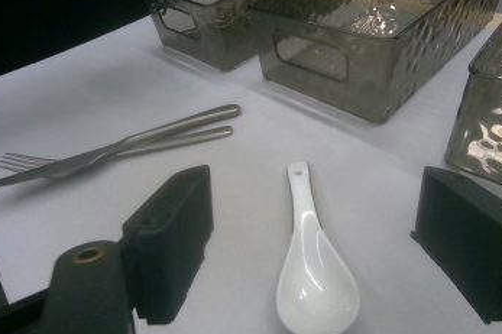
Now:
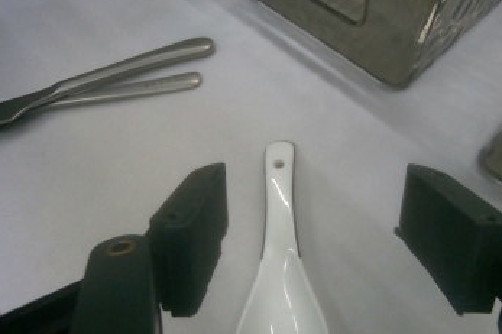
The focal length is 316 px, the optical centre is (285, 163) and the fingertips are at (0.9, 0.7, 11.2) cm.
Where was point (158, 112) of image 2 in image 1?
[201, 153]
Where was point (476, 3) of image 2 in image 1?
[421, 66]
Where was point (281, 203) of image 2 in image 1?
[304, 197]
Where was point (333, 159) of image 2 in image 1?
[338, 170]
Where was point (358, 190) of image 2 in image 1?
[360, 188]
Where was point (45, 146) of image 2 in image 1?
[114, 182]
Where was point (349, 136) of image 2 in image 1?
[348, 155]
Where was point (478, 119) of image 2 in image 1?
[439, 137]
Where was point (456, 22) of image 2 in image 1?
[410, 77]
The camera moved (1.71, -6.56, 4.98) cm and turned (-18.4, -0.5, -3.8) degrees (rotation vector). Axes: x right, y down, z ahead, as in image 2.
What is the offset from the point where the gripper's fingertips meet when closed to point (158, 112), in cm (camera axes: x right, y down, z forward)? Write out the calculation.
Same point in image 1: (201, 153)
Lens distortion: small
Corrected for the turn = (201, 153) rotated by (18.4, 0.5, 3.8) degrees = (203, 41)
Shift in y = 41 − 112 = -71 px
Pixels from centre = 41 − 163 = -122 px
Depth = (focal length × move down − pixels from centre × move ahead) / shift = (316 × (-6.56) − (-122) × 4.98) / (-71) = (-2072.96 − (-607.56)) / (-71) = -1465.4 / (-71) = 20.6 cm
Right of the camera = (x − centre x) × depth / focal length = (158 − 285) × 20.6 / 316 = -8.3 cm
Down from the camera = (y − centre y) × depth / focal length = (112 − 163) × 20.6 / 316 = -3.3 cm
Offset = (right, down, depth) − fingertips = (-8.3, -3.3, 20.6) − (0.9, 0.7, 11.2) = (-9.2, -4.0, 9.4) cm
Would closing now pinch that exact spot? no
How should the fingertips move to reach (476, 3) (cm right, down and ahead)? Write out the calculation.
Same point in image 1: (421, 66)
Lens distortion: small
Corrected for the turn = (421, 66) rotated by (18.4, 0.5, 3.8) degrees = (458, -51)
Shift in y = -51 − 3 = -54 px
Pixels from centre = -51 − 163 = -214 px
Depth = (focal length × move down − pixels from centre × move ahead) / shift = (316 × (-6.56) − (-214) × 4.98) / (-54) = (-2072.96 − (-1065.72)) / (-54) = -1007.24 / (-54) = 18.7 cm
Right of the camera ≈ 11.4 cm
Down from the camera ≈ -9.6 cm
Offset = (right, down, depth) − fingertips = (11.4, -9.6, 18.7) − (0.9, 0.7, 11.2) = (10.5, -10.3, 7.5) cm
Would closing now pinch that exact spot? no
